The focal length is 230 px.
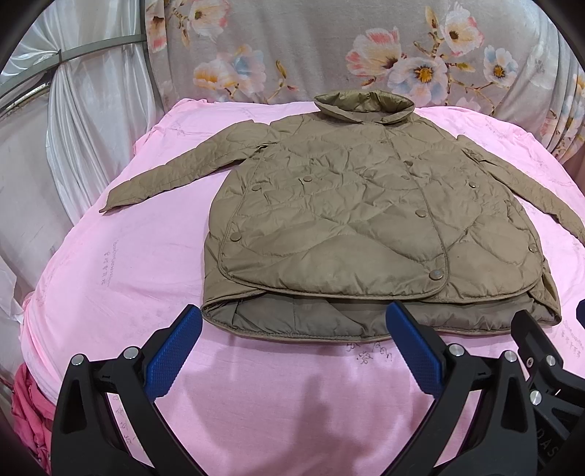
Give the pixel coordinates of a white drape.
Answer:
(84, 121)

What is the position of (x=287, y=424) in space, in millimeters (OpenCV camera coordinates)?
(-4, 141, 126)

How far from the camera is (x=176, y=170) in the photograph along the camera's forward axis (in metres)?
0.433

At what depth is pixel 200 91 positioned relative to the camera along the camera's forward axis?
26.40 inches

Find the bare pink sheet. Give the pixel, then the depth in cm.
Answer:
[293,395], 14.3 cm

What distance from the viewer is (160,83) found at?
21.81 inches

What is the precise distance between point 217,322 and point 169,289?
0.104 meters

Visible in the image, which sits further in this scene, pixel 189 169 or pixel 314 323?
pixel 189 169

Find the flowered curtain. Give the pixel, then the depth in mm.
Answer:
[329,48], 492 mm

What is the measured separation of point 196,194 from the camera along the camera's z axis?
365mm

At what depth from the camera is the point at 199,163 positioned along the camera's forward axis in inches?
16.97

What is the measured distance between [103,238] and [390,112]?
2.378 ft

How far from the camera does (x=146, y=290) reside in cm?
23.3

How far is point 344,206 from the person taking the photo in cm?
26.3

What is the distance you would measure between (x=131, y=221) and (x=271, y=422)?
1.285 ft

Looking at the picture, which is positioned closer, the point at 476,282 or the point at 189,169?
the point at 476,282

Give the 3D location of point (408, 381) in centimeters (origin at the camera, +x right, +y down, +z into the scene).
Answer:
(9.3, 11.5, 13.6)

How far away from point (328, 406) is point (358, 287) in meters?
0.098

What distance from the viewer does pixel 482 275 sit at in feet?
0.510

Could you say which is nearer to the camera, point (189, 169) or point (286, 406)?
point (286, 406)
